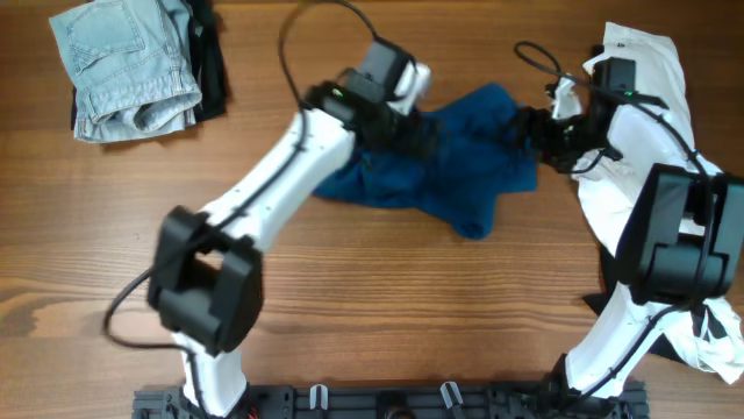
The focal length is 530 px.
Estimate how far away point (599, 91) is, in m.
0.771
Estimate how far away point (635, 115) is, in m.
0.636
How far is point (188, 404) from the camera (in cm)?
67.3
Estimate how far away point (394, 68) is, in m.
0.637
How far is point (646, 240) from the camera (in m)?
0.503
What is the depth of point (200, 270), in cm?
49.8
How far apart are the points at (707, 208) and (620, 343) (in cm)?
17.4
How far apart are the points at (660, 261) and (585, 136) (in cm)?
31.8
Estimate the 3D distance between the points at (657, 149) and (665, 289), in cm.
14.9
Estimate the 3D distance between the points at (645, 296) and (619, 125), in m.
0.234
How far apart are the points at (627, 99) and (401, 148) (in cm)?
29.6
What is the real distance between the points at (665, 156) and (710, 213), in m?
0.072
